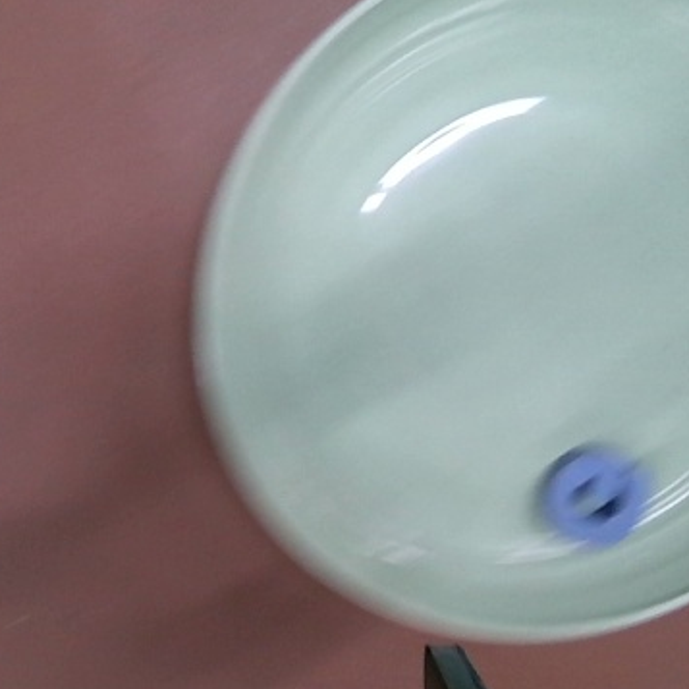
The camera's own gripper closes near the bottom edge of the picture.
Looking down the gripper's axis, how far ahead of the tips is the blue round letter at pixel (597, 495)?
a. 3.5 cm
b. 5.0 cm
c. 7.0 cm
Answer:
c. 7.0 cm
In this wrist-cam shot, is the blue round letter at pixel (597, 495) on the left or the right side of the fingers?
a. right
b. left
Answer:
a. right
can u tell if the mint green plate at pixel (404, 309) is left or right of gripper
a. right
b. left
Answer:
a. right
